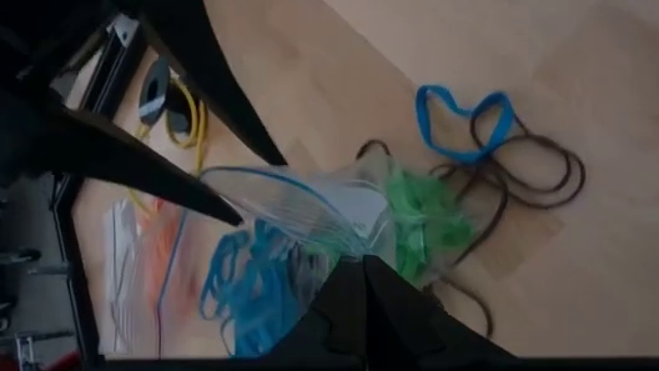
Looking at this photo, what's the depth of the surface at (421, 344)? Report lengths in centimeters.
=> Around 6.1 cm
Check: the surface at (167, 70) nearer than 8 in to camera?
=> No
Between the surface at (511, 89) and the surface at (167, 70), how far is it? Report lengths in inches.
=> Around 11.9 in
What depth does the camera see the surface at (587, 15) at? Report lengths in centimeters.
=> Around 19.5 cm
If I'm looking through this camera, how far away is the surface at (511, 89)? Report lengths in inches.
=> Around 8.4 in
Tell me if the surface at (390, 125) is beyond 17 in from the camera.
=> No
